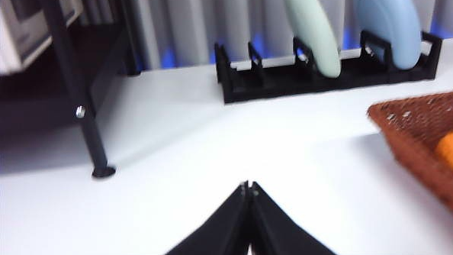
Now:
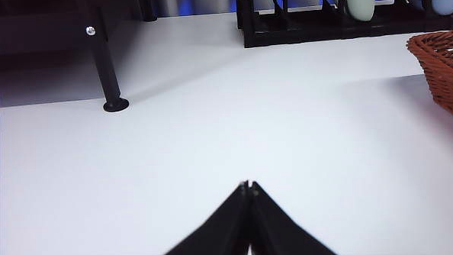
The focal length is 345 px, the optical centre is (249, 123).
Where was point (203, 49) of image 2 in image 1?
[185, 106]
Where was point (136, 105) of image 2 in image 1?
[123, 170]
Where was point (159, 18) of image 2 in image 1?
[142, 72]
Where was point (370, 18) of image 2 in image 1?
[337, 75]
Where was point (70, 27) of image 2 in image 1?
[60, 108]
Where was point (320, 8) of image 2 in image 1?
[293, 61]
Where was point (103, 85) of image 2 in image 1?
[91, 154]
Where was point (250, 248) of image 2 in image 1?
on the gripper
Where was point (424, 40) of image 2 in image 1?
[382, 107]
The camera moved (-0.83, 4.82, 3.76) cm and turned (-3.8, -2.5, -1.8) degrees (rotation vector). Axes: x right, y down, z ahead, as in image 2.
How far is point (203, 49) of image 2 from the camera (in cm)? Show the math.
Match in image 1: (185, 106)
Lens distortion: small
With the camera's turn undone = (185, 106) rotated by (3.8, 2.5, 1.8) degrees = (201, 81)
Shift in y = 81 - 49 = 32 px
Pixels from centre = 81 - 123 = -42 px
Depth = (focal length × move down - pixels from centre × move ahead) / shift = (345 × 4.82 - (-42) × 3.76) / 32 = (1662.9 - (-157.92)) / 32 = 1820.82 / 32 = 56.9 cm
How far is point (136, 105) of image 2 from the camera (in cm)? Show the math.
Match in image 1: (123, 170)
Lens distortion: small
With the camera's turn undone = (123, 170) rotated by (3.8, 2.5, 1.8) degrees = (140, 143)
Shift in y = 143 - 105 = 38 px
Pixels from centre = 143 - 123 = 20 px
Depth = (focal length × move down - pixels from centre × move ahead) / shift = (345 × 4.82 - 20 × 3.76) / 38 = (1662.9 - 75.2) / 38 = 1587.7 / 38 = 41.8 cm
